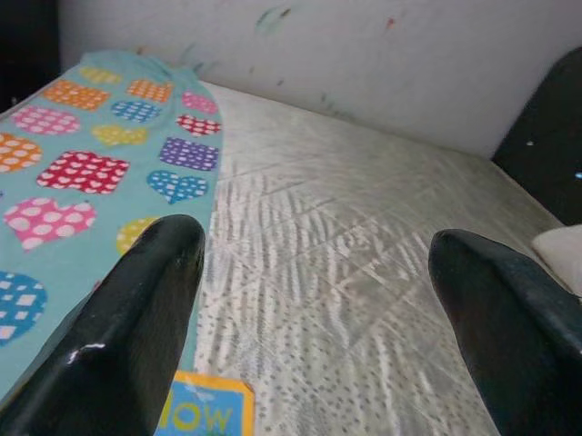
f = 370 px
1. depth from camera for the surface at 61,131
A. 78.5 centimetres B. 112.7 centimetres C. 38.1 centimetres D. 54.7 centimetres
A.
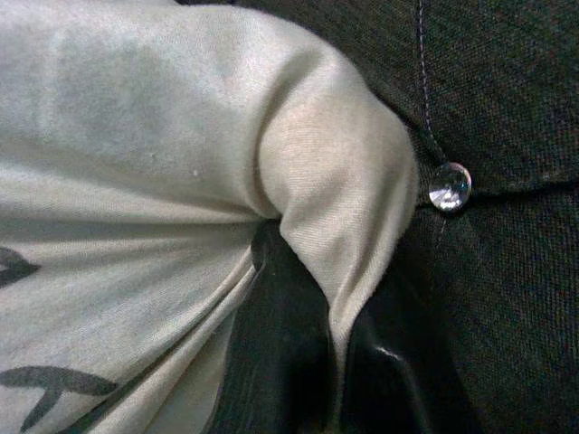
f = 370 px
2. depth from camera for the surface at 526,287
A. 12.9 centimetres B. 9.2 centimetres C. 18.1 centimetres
B.
